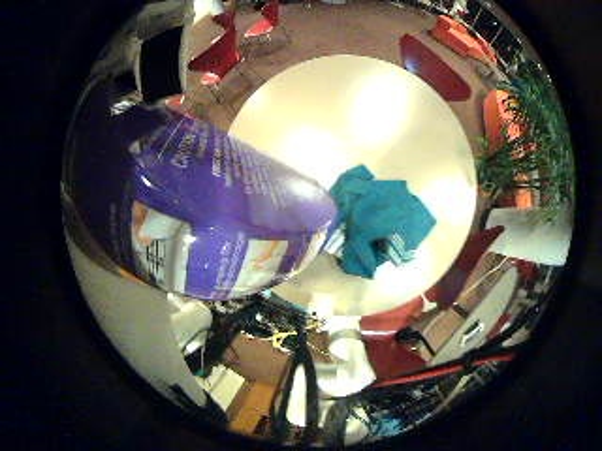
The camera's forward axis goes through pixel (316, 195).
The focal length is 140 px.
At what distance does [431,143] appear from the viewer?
0.389 m

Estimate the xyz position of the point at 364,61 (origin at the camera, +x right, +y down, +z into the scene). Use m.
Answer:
(0.188, -0.537, 0.452)

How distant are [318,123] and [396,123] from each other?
0.256 m

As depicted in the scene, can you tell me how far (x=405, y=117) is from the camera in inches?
16.05

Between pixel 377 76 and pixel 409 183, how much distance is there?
43.1cm

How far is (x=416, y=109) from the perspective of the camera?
16.04 inches

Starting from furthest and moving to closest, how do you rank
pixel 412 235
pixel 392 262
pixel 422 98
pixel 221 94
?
pixel 221 94 → pixel 422 98 → pixel 412 235 → pixel 392 262

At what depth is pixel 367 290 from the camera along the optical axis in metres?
0.351

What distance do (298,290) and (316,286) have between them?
0.060 m

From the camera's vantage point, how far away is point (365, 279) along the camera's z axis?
35.6 centimetres

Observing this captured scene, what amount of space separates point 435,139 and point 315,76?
50.1 centimetres

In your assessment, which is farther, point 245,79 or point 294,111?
point 245,79

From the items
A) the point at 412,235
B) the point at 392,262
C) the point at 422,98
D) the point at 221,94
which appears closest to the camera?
the point at 392,262

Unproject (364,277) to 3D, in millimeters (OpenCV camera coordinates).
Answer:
(119, 241, 330)

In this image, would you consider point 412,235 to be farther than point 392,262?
Yes

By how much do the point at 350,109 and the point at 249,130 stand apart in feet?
1.154

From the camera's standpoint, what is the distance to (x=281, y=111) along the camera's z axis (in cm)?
44.2

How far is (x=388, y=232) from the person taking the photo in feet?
0.844

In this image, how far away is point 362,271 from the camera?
0.330 m

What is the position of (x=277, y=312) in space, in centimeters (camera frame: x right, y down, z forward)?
(-17.1, 50.9, 43.6)

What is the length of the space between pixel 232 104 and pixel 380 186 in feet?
6.103

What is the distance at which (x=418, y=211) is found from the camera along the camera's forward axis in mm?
361
